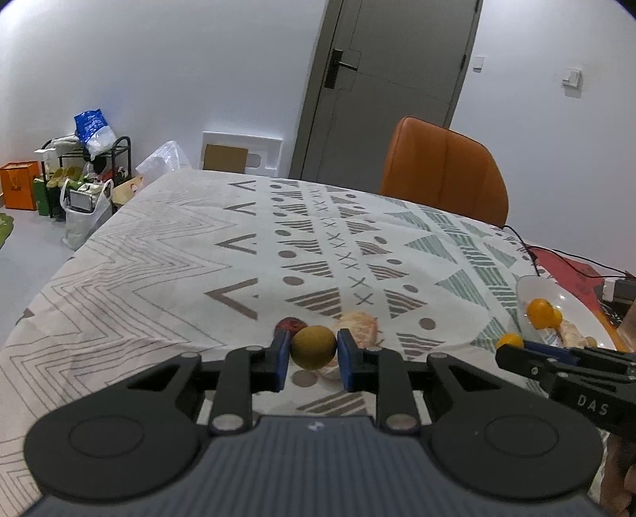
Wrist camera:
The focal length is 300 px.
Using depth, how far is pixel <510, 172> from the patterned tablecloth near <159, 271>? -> 1398 mm
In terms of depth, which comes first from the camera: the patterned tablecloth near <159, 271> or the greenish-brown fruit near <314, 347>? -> the greenish-brown fruit
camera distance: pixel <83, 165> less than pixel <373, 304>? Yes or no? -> no
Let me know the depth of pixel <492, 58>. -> 1090 mm
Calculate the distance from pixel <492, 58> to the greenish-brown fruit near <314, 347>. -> 1785 mm
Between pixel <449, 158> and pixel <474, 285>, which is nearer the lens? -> pixel <474, 285>
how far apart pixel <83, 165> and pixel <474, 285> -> 1986 mm
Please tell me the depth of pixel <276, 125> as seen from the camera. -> 1492 mm
